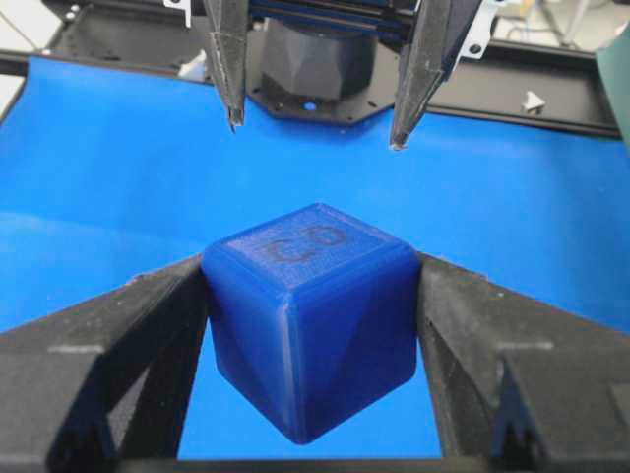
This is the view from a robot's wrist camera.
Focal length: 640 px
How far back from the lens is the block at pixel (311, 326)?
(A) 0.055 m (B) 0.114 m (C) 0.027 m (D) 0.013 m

B

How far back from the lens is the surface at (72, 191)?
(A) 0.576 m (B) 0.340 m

A

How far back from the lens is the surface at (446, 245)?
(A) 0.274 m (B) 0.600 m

B

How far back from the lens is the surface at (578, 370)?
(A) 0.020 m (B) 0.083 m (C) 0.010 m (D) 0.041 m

B

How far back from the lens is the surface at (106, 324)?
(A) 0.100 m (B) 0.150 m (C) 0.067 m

A

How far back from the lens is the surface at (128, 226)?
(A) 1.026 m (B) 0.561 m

B

